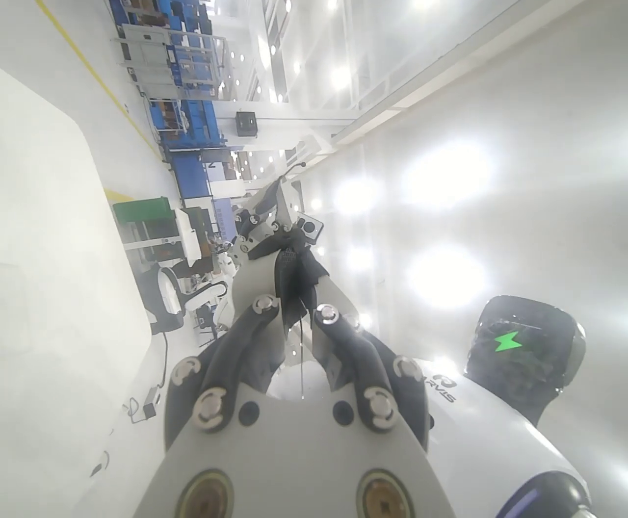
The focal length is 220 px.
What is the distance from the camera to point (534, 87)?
249.8cm

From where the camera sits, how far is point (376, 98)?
4.02 m

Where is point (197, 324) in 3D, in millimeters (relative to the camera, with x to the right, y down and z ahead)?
(-2123, 1372, 4433)

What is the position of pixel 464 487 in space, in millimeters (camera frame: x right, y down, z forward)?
(202, 285, 271)

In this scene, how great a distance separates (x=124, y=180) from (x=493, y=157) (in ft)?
15.56

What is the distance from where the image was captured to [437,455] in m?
0.30

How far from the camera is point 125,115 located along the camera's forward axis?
3293 millimetres

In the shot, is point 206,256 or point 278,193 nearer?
point 278,193

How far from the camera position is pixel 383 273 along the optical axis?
4898 mm

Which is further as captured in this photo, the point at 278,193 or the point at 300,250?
the point at 278,193

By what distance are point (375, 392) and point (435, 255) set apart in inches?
175.13

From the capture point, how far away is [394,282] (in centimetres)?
470.7

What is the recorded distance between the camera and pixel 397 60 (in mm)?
3479

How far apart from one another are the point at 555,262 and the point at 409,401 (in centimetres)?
397.6

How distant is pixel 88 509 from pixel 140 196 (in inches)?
123.57

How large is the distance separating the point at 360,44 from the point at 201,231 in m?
4.33

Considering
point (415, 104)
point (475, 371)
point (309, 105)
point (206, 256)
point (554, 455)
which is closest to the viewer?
point (554, 455)

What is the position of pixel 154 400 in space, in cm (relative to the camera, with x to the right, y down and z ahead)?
(-138.6, 133.8, 205.1)

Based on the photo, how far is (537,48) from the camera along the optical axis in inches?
95.09

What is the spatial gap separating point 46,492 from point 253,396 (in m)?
0.41

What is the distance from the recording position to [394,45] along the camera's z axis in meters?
3.46

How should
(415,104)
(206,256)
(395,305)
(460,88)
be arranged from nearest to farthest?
(206,256) < (460,88) < (415,104) < (395,305)

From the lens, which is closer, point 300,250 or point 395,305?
point 300,250
